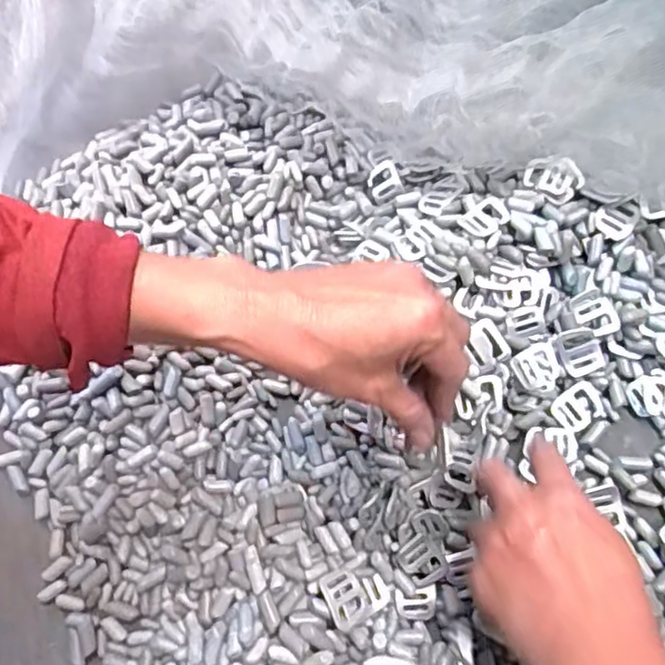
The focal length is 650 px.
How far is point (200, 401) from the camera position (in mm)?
445

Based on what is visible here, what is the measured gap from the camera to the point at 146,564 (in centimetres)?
41.8

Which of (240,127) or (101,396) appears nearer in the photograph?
(101,396)

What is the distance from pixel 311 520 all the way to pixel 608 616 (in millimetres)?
197

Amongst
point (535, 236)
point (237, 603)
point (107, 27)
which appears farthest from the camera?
point (107, 27)

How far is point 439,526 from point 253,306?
0.223 meters

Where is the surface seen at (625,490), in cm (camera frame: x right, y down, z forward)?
(19.6, 10.6, 43.1)

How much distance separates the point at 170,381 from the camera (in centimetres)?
44.1

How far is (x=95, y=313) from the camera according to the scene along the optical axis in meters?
0.264

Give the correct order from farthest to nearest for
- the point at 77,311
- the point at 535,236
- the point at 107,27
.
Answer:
the point at 107,27 > the point at 535,236 > the point at 77,311

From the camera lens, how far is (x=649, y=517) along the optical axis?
42.4 cm

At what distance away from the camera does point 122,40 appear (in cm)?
46.9

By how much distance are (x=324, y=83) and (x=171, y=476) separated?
11.16 inches

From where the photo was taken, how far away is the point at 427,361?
297 millimetres

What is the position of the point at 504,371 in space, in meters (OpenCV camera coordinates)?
(0.114, 0.026, 0.430)

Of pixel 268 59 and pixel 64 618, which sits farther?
pixel 268 59

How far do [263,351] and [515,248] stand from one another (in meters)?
0.232

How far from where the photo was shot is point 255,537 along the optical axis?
1.337ft

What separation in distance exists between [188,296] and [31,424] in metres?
0.238

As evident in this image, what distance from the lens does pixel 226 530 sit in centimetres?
41.3

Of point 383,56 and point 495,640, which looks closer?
point 495,640

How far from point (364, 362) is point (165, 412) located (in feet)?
0.670

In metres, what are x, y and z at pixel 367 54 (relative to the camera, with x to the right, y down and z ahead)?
(0.023, -0.187, 0.433)
